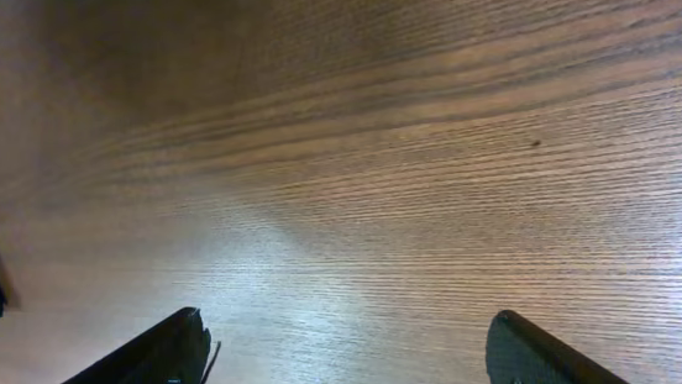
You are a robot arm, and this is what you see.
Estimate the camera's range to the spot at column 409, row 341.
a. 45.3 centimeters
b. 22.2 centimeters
b
